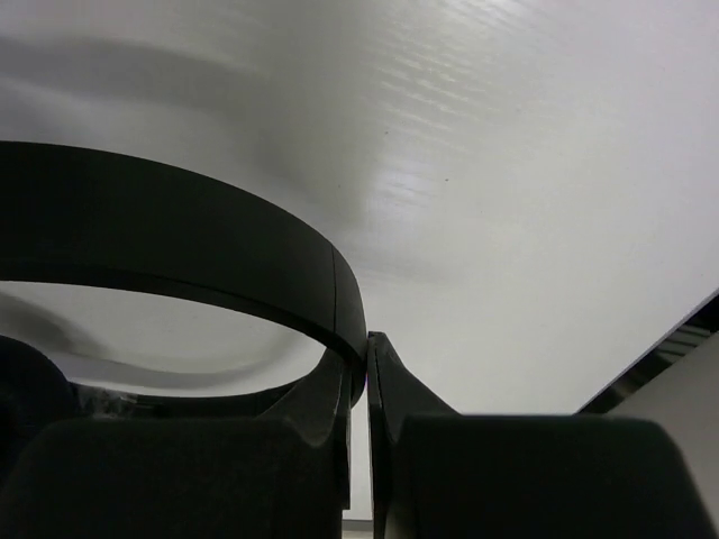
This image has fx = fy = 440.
Input: Is the point at column 88, row 366 nearer the camera than the point at column 65, row 234, or is it the reverse? Use a full sentence.
Output: In the comparison between the point at column 88, row 366 and the point at column 65, row 234, the closer to the camera is the point at column 65, row 234.
Input: Depth to the point at column 680, row 340, please. Roughly is fine. Use a full sentence.
Output: As far as I can tell, the point at column 680, row 340 is 25 cm from the camera.
Input: What's the distance to the point at column 562, row 405 from the camera position? Roughly is fine. Use a full sentence.
Output: Relative to the camera, the point at column 562, row 405 sits at a depth of 27 cm.
Input: closest to cam between the point at column 624, row 301 and the point at column 463, row 42? Use a full sentence.
Output: When the point at column 624, row 301 and the point at column 463, row 42 are compared by distance to the camera, the closer is the point at column 463, row 42.
Input: If I'm looking through this camera, how far away is the point at column 562, row 42? Roughly is fine. Use a full sentence.
Output: The estimated depth of the point at column 562, row 42 from the camera is 13 cm.
Input: Estimate the real-world distance between the point at column 680, row 340 and the point at column 65, row 234. Roughly is fine. Use a full sentence.
Output: As the crow flies, the point at column 680, row 340 to the point at column 65, row 234 is 29 cm.
Input: Could you work out the distance between the point at column 624, row 301 and the point at column 562, row 405? Roughly is fine. Use a full sentence.
Output: The straight-line distance between the point at column 624, row 301 and the point at column 562, row 405 is 9 cm.
Input: Between the point at column 88, row 366 and the point at column 562, row 42, what's the distance? Roughly is fine. Use a full sentence.
Output: The point at column 88, row 366 and the point at column 562, row 42 sit about 24 cm from each other.
